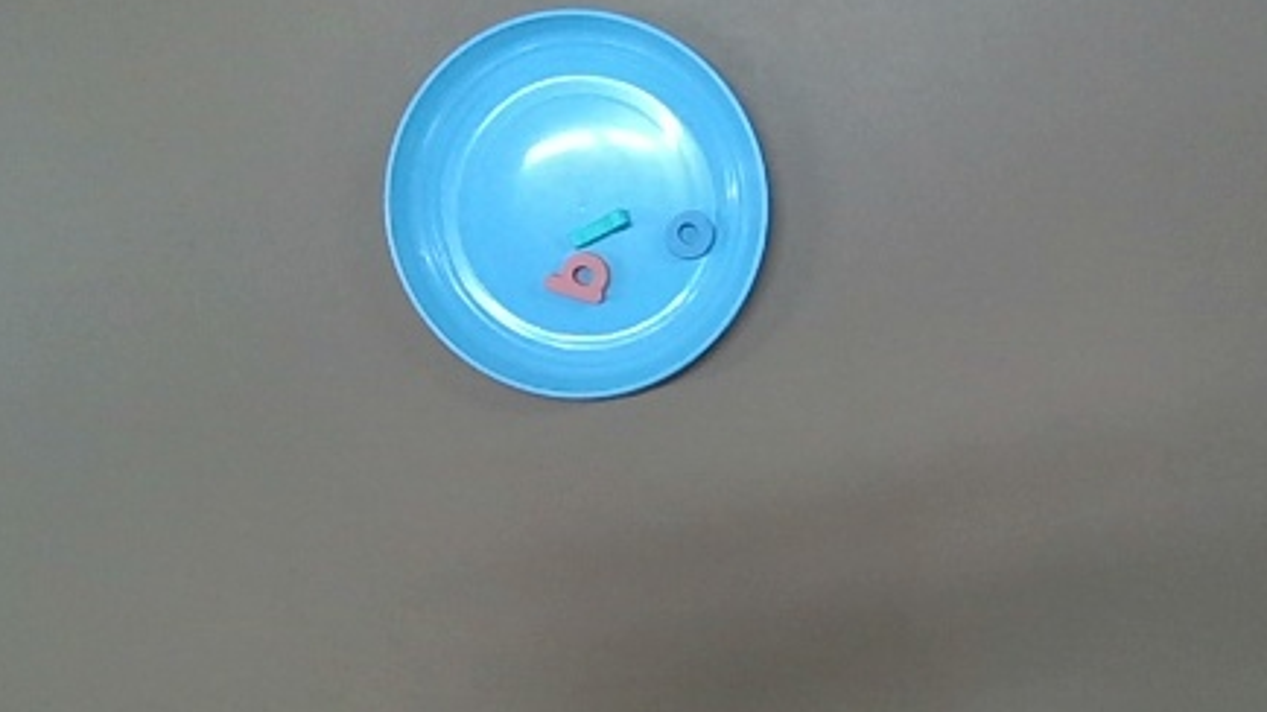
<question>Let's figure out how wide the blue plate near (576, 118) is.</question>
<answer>I'd estimate 19.8 cm.</answer>
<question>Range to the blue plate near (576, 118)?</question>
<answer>59.4 cm or so.</answer>
